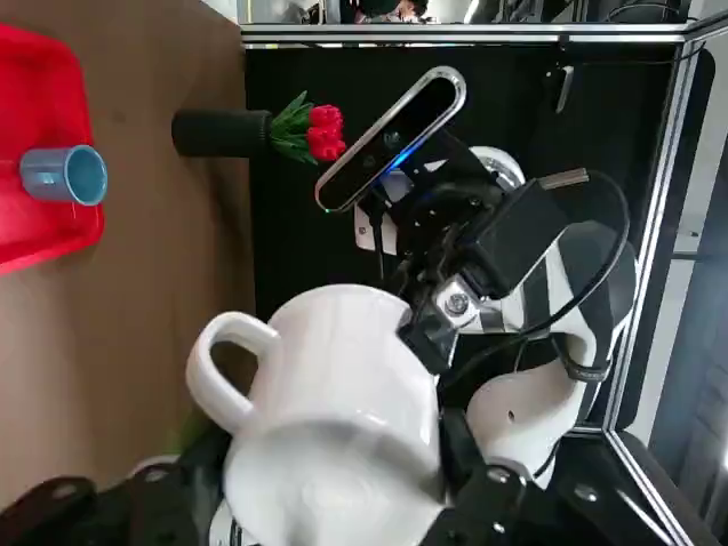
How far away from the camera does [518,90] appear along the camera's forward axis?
118.8 centimetres

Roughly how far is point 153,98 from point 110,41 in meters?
0.128

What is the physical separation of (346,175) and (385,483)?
0.730 ft

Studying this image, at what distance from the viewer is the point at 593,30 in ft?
3.627

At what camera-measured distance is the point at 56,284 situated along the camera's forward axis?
607 millimetres

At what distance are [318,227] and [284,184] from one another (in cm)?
16.1

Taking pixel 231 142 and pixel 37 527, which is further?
pixel 231 142

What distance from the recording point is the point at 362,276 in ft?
4.474

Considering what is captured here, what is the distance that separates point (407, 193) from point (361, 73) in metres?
1.035

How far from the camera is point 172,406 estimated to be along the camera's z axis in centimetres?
92.6

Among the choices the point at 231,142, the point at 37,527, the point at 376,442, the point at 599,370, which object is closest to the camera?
the point at 37,527

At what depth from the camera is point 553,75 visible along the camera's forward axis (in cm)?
115.8

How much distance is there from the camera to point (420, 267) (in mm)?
289

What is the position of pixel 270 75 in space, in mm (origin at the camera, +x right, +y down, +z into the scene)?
(-262, -551, 1242)

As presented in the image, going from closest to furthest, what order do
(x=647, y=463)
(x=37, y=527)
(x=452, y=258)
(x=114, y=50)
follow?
(x=37, y=527) < (x=452, y=258) < (x=114, y=50) < (x=647, y=463)

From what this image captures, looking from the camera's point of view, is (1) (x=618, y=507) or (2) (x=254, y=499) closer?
(1) (x=618, y=507)

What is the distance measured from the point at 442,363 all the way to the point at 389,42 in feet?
3.890

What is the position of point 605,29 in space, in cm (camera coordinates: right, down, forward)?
(60.0, -60.8, 110.1)

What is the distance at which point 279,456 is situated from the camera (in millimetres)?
128

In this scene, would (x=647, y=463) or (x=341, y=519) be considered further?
(x=647, y=463)

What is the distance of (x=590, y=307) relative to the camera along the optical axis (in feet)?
1.400

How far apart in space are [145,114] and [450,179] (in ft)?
2.334

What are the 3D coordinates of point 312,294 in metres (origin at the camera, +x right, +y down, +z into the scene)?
(-0.020, 0.008, 0.176)
